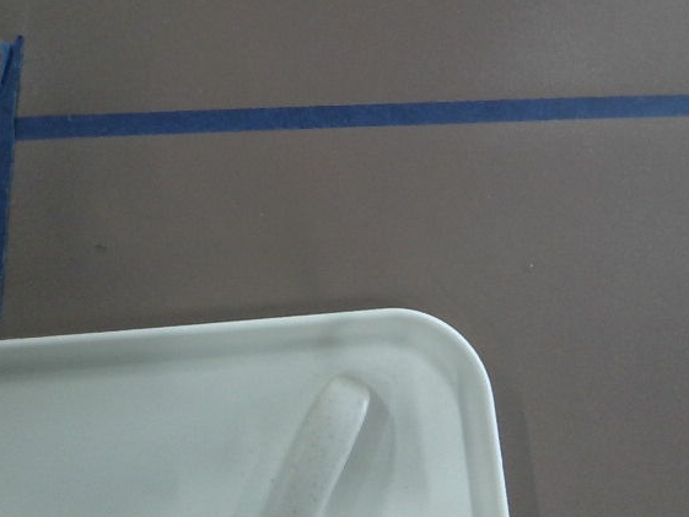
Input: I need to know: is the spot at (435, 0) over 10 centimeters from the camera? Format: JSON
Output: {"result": true}
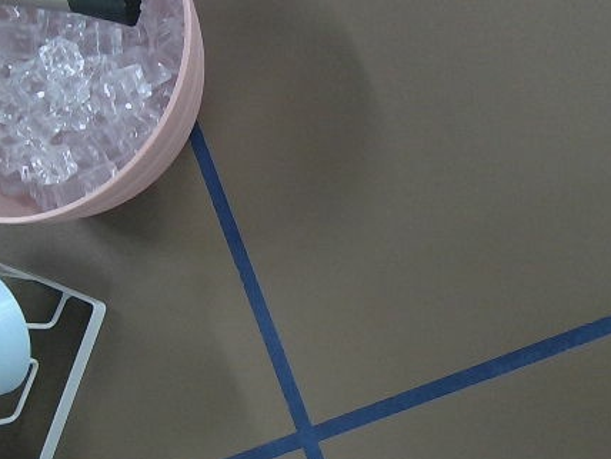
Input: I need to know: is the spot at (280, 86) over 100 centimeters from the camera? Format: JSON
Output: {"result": false}
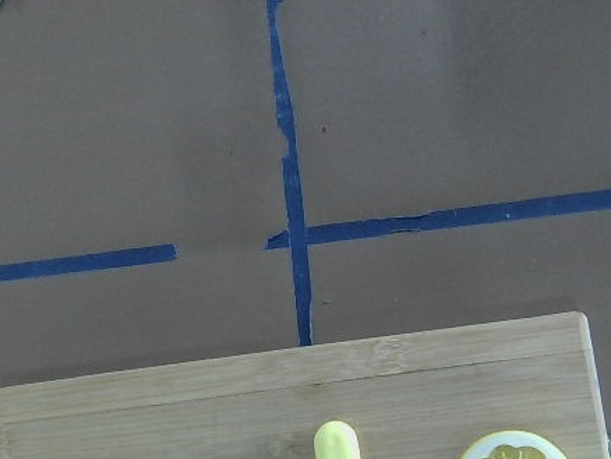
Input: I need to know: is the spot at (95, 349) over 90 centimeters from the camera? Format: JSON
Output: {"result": false}
